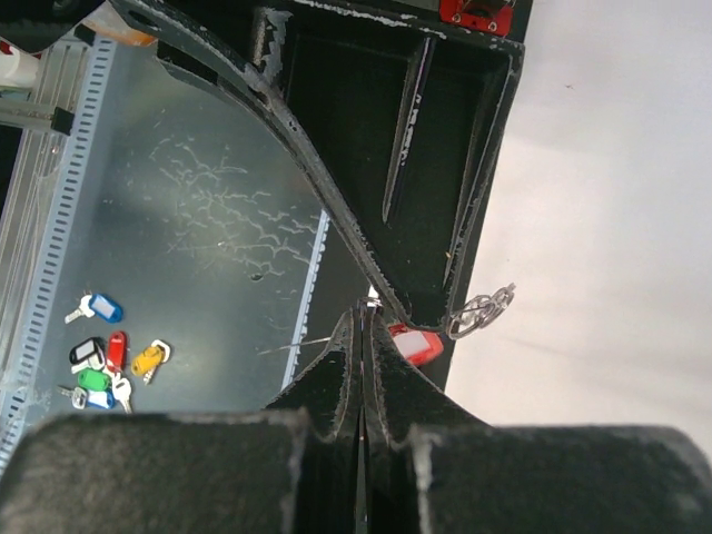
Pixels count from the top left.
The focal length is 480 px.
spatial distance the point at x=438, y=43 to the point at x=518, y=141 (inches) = 14.7
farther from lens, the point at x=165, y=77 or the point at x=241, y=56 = point at x=165, y=77
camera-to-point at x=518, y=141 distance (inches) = 18.0
